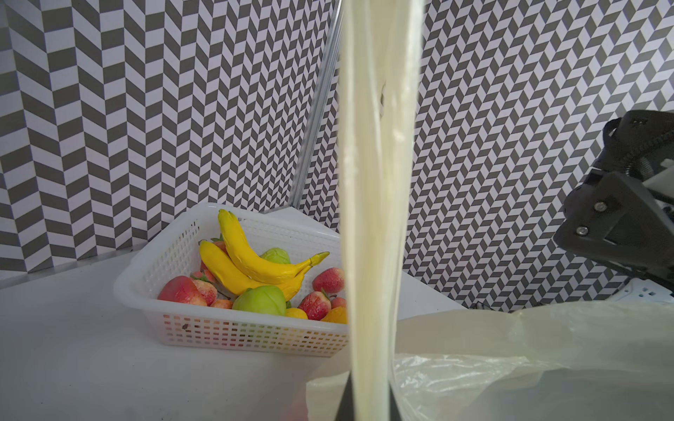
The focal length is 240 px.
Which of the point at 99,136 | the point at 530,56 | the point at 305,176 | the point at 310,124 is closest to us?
the point at 99,136

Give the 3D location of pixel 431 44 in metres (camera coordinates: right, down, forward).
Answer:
(0.183, -0.457, 0.622)

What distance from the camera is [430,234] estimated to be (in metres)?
0.747

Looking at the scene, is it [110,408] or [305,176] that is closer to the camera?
[110,408]

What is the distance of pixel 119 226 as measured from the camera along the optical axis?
42.5 centimetres

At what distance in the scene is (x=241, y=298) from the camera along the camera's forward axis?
330 millimetres

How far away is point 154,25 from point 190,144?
0.580ft

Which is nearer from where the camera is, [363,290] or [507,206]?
[363,290]

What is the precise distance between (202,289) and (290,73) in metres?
0.537

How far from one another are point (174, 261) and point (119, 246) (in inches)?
7.58

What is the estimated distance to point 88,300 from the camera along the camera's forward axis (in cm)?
33.7

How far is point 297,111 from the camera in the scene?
699 mm

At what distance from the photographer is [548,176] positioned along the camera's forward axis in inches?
23.99

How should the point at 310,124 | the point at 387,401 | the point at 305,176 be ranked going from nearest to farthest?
the point at 387,401 → the point at 310,124 → the point at 305,176

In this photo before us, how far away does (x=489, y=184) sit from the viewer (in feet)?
2.161

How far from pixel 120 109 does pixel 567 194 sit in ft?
3.042

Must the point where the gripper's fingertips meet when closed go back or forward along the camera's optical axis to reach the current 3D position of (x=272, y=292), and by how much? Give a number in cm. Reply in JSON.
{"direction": "forward", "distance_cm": 24.8}

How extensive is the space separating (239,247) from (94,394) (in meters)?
0.214

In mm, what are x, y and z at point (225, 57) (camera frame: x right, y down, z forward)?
(-265, -313, 458)

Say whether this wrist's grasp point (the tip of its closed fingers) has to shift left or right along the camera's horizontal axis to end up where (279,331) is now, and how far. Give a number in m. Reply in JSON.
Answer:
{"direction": "left", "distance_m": 0.114}

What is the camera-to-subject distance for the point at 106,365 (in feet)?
0.929

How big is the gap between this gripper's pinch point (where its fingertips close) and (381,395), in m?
0.028

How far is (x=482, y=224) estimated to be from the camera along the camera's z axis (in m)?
0.688

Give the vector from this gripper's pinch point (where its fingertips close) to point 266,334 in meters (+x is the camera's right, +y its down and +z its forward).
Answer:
(-0.133, 0.087, 0.233)

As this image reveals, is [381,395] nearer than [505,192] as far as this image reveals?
Yes

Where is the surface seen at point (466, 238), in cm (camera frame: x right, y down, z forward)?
(31.2, 2.4, 71.3)

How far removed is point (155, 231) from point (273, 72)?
0.425 m
